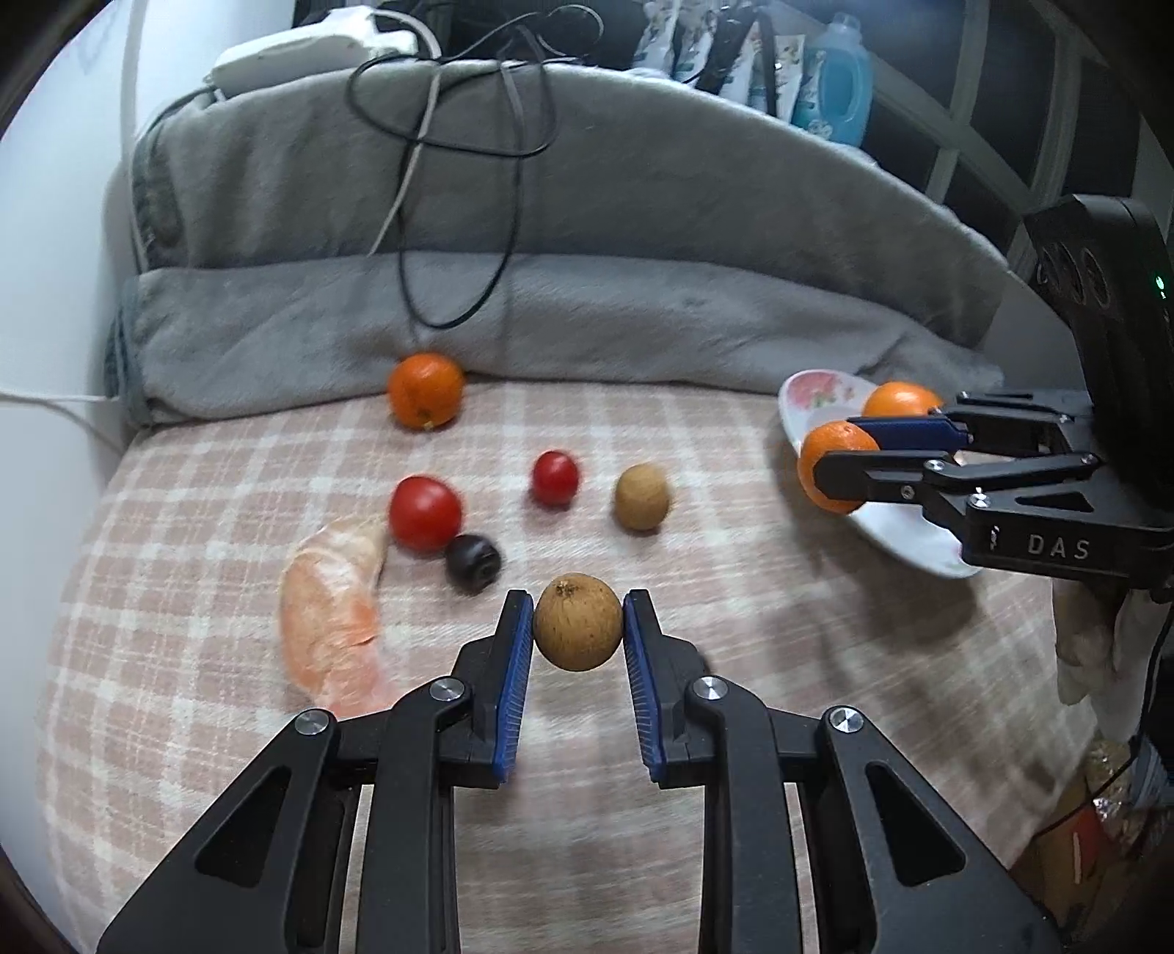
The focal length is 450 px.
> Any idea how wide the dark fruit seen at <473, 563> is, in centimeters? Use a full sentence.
The dark fruit seen at <473, 563> measures 2.3cm across.
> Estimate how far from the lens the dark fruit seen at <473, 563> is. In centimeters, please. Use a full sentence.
Measured from the camera, the dark fruit seen at <473, 563> is 17.1cm away.
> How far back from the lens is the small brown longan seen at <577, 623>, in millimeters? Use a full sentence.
Seen from the camera, the small brown longan seen at <577, 623> lies at a depth of 111mm.
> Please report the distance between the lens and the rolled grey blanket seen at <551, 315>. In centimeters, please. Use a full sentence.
From the viewpoint of this photo, the rolled grey blanket seen at <551, 315> is 25.0cm away.
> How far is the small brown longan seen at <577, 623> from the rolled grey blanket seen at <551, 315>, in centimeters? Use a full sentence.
Taking depth into account, the small brown longan seen at <577, 623> and the rolled grey blanket seen at <551, 315> are 19.4cm apart.
